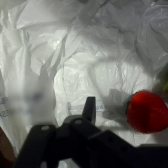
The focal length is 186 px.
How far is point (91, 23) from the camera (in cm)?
20.4
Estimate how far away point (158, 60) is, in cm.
20.5
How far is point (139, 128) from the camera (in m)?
0.188
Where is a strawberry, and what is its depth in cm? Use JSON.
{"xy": [148, 112], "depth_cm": 18.3}
